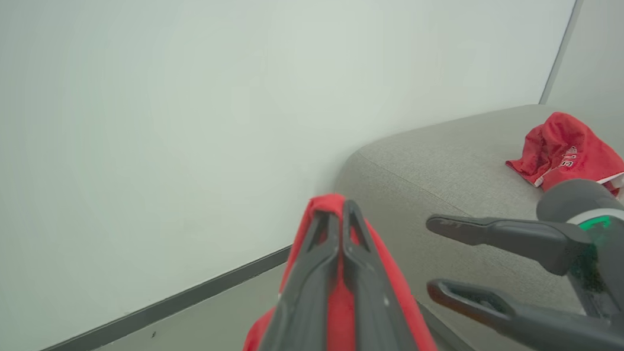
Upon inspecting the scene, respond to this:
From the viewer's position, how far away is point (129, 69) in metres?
0.435

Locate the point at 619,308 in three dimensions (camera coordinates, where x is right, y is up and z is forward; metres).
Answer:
(0.149, -0.063, 0.114)

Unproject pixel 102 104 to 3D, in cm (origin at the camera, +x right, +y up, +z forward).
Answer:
(-30.0, 10.2, 43.2)

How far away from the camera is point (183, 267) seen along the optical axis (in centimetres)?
61.2

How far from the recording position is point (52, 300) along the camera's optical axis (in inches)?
19.22

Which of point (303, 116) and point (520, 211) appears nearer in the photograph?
point (520, 211)

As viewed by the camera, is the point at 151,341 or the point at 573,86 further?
the point at 573,86

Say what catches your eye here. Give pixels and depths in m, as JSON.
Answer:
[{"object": "grey seat", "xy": [447, 168], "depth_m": 0.542}]

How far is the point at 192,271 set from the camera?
2.059 ft

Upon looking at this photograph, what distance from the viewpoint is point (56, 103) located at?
0.403m

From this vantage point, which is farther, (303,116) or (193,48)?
(303,116)

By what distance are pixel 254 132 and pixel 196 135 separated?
0.108 metres

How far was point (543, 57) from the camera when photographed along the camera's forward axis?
1.168 m

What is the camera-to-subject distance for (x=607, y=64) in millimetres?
946

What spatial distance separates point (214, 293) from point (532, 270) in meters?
0.647

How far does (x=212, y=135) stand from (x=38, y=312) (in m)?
0.427

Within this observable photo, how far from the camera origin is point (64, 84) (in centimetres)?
40.2

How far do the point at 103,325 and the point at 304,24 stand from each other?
700 millimetres
